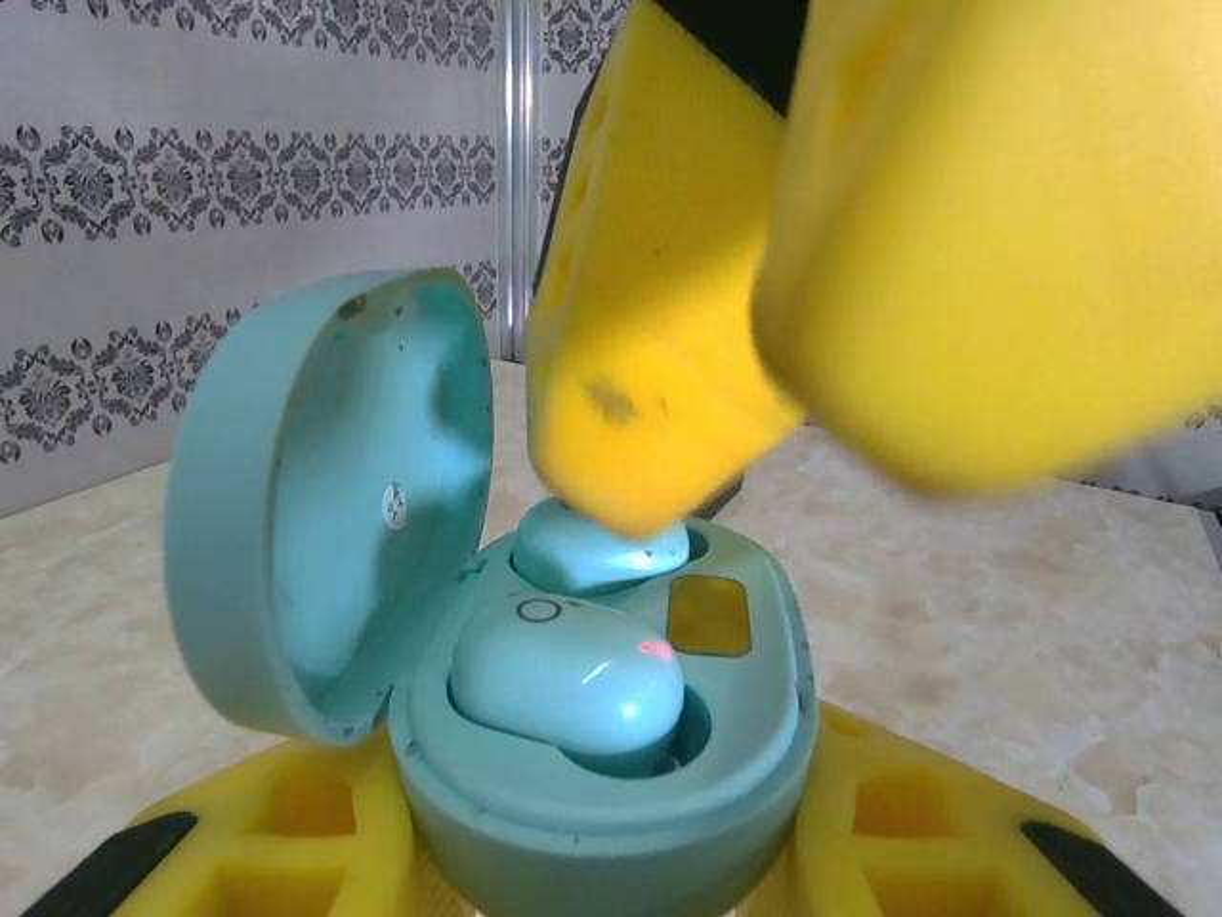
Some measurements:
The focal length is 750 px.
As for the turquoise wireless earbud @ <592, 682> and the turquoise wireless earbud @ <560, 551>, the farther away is the turquoise wireless earbud @ <560, 551>.
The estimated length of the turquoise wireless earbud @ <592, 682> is 0.021m.
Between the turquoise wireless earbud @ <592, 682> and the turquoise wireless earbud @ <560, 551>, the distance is 0.024m.
